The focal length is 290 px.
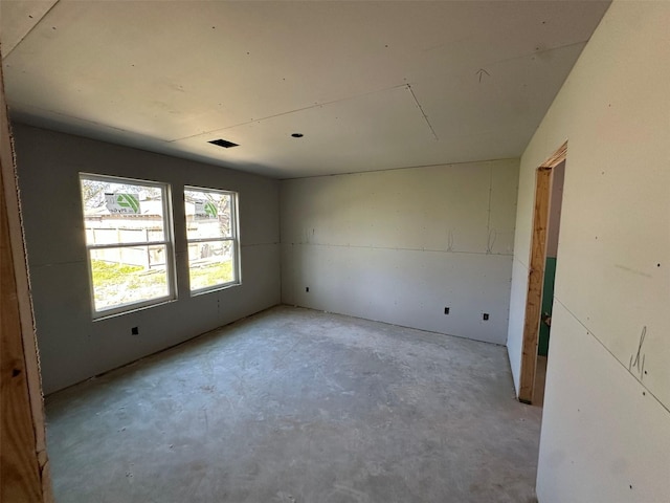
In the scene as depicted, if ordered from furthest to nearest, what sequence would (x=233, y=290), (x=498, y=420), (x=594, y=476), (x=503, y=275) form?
(x=233, y=290), (x=503, y=275), (x=498, y=420), (x=594, y=476)

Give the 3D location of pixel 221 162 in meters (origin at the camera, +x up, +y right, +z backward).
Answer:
(1.22, -1.57, -3.98)

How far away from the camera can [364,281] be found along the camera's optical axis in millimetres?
4793

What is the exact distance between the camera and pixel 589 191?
49.0 inches

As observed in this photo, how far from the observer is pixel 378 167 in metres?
4.23

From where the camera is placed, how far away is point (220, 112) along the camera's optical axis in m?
2.17

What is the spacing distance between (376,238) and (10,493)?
4.37 metres

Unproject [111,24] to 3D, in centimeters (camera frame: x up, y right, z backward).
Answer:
(98, -97, -125)

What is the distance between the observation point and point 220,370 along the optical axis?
10.3 feet

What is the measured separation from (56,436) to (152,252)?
193 cm

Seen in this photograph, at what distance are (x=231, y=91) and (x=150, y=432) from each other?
256 centimetres

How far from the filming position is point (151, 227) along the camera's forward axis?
348 cm

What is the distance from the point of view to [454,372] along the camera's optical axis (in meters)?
3.11

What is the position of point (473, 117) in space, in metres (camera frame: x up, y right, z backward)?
(1.04, 1.09, -2.26)

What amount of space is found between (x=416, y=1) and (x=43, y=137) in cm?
327

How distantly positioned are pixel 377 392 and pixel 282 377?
38.8 inches

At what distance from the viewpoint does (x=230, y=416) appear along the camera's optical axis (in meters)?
2.40

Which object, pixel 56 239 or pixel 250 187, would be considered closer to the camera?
pixel 56 239

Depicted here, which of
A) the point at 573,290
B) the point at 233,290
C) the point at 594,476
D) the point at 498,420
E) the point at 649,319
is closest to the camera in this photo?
the point at 649,319

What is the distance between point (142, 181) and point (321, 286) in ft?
10.2

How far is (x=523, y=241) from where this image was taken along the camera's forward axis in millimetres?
2834

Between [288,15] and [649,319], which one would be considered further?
[288,15]

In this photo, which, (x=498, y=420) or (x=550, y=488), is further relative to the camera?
(x=498, y=420)
